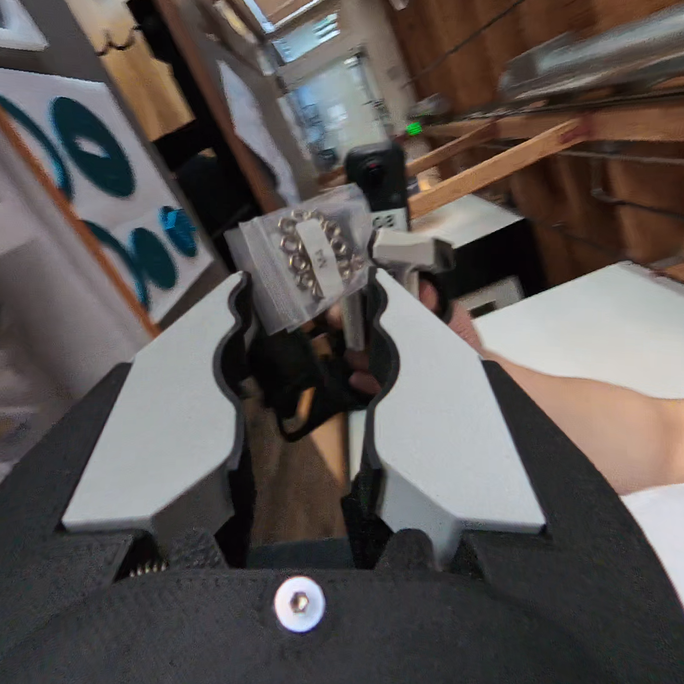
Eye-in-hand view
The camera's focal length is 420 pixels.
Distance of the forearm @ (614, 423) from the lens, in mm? The depth is 368 mm.
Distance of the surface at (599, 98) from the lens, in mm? The depth is 3696 mm.
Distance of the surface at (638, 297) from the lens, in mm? The depth is 3684 mm.
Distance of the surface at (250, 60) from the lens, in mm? The depth is 1372 mm.
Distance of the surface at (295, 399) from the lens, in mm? The depth is 1224 mm.
